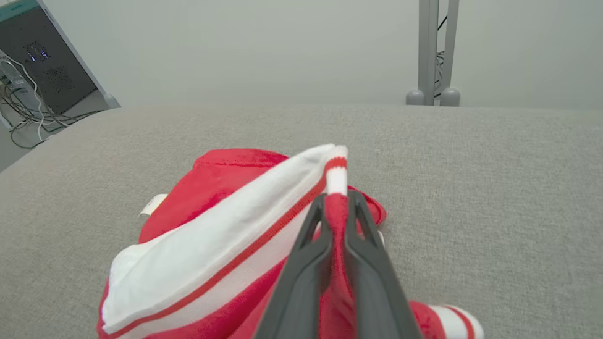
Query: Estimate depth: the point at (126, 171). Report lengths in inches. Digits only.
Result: 15.2
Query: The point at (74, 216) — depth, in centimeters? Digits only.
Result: 34.3
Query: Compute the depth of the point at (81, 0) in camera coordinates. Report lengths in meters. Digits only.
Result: 0.810
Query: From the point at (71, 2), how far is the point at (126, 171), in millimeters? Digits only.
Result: 727
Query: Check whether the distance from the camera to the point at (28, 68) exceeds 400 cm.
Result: no
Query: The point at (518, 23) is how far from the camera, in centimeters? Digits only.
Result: 48.9
